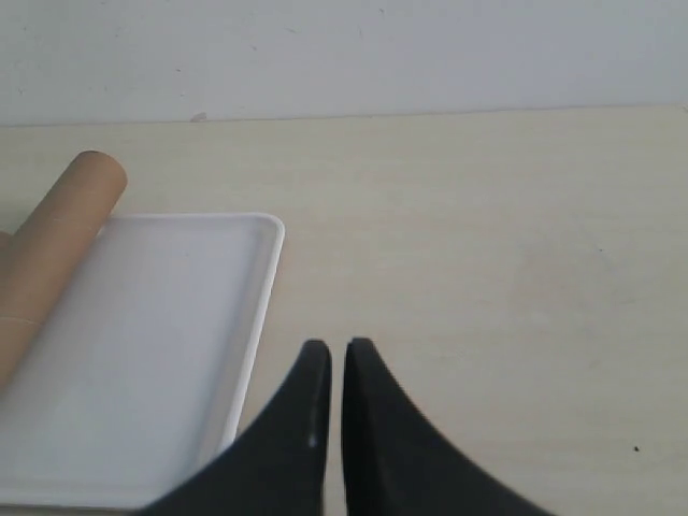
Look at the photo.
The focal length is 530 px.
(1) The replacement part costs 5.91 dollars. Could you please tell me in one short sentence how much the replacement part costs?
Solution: The replacement part costs 5.91 dollars.
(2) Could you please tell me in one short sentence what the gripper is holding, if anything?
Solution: The gripper isn't holding anything.
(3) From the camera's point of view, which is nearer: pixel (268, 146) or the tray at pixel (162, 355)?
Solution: the tray at pixel (162, 355)
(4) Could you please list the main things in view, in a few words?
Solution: Tray, brown cylinder, tabletop, gripper fingers, wall
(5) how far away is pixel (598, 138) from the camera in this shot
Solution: 586 mm
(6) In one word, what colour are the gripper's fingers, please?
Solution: Black
